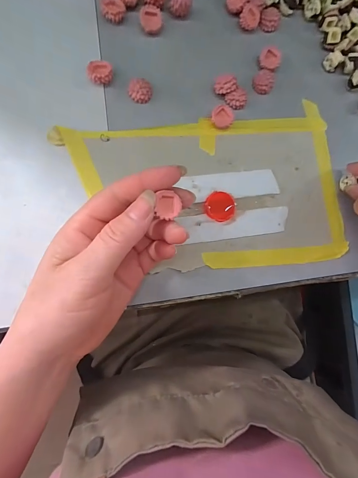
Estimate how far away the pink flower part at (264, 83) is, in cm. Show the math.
Opposite edges: (263, 69), (263, 94)
True size ≈ 2.4 cm
Apparent size = 94 - 69 = 25 px
Focal length ≈ 260 px
Depth = focal length * true size / apparent size = 260 * 2.4 / 25 = 25.0 cm
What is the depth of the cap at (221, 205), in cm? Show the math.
Opposite edges: (203, 207), (235, 207)
True size ≈ 2.8 cm
Apparent size = 235 - 203 = 32 px
Depth = focal length * true size / apparent size = 260 * 2.8 / 32 = 22.8 cm
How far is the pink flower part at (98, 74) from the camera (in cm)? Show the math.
Opposite edges: (86, 72), (113, 72)
True size ≈ 2.2 cm
Apparent size = 113 - 86 = 27 px
Depth = focal length * true size / apparent size = 260 * 2.2 / 27 = 21.2 cm
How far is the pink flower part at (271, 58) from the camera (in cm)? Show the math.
Opposite edges: (270, 46), (270, 70)
True size ≈ 2.2 cm
Apparent size = 70 - 46 = 24 px
Depth = focal length * true size / apparent size = 260 * 2.2 / 24 = 23.8 cm
